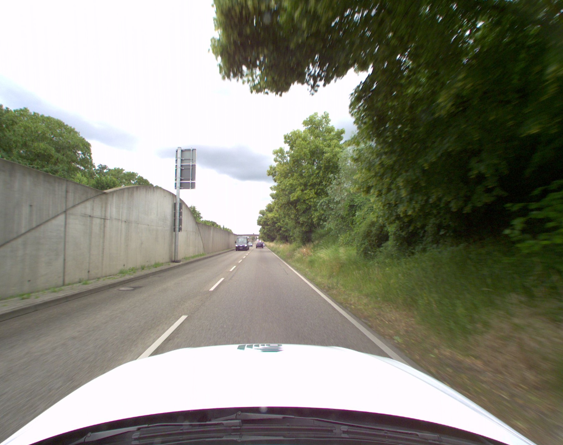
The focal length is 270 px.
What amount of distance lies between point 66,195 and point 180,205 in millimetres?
10720

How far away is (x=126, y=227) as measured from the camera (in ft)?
39.0

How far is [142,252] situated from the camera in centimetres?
1350

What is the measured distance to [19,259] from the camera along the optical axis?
631 centimetres

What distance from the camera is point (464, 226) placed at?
327 inches

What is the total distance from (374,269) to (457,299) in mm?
4196

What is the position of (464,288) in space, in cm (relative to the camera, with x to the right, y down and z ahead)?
(300, 109, 480)

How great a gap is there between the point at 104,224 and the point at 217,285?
5205mm

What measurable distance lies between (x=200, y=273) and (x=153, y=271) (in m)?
2.18

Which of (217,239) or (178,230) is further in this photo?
(217,239)

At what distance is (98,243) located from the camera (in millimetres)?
9709

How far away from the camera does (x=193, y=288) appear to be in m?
8.86

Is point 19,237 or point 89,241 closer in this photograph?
point 19,237

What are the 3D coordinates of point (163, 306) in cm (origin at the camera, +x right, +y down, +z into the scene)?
(-283, 198, 622)

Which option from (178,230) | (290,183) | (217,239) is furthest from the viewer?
(217,239)

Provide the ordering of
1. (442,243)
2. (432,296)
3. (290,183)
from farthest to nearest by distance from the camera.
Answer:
1. (290,183)
2. (442,243)
3. (432,296)

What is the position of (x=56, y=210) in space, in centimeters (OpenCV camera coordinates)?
(-672, -37, 763)

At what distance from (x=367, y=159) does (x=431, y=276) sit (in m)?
2.77

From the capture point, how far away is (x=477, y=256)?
20.7ft

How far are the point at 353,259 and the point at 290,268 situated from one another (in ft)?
18.7

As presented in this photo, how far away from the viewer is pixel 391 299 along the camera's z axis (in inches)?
255

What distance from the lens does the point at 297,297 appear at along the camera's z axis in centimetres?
750
